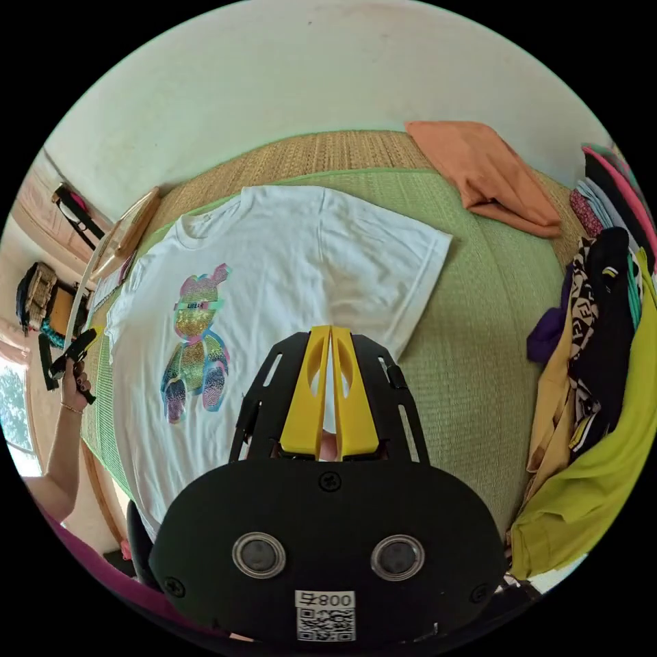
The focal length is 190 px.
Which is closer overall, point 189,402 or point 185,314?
point 189,402

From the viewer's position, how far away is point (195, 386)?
0.22 m

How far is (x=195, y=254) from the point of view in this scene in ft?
0.96

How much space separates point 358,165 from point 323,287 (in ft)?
0.96

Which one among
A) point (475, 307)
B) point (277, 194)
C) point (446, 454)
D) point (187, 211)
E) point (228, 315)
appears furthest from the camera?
point (187, 211)

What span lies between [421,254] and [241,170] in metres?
0.50

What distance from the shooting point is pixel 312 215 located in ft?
0.87

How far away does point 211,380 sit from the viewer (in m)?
0.22

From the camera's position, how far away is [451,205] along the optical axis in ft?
0.78

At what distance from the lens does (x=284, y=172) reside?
0.32 m

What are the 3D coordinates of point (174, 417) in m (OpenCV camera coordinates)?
(-0.230, 0.125, 0.209)

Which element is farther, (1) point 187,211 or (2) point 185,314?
(1) point 187,211

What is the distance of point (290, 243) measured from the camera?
0.842ft

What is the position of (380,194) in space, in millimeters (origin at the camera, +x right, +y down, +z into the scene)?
(83, -231, 265)

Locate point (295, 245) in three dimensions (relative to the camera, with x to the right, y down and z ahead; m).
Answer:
(-0.050, -0.124, 0.254)

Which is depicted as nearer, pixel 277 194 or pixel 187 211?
pixel 277 194

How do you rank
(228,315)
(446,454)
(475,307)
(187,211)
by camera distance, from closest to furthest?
1. (446,454)
2. (475,307)
3. (228,315)
4. (187,211)

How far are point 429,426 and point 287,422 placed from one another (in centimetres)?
17.2

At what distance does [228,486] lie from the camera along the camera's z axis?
3.9cm

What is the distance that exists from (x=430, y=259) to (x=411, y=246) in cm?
3.2

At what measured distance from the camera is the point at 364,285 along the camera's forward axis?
0.734 feet

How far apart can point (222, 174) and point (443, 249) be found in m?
0.59

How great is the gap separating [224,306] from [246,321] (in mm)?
51
